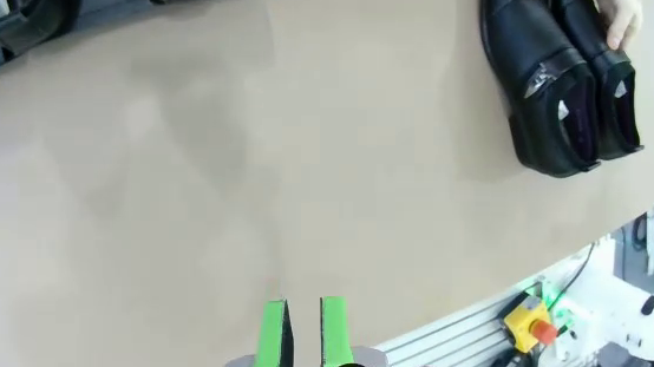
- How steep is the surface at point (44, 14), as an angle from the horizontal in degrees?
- 87°
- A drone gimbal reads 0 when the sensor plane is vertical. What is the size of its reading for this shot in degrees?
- 69°
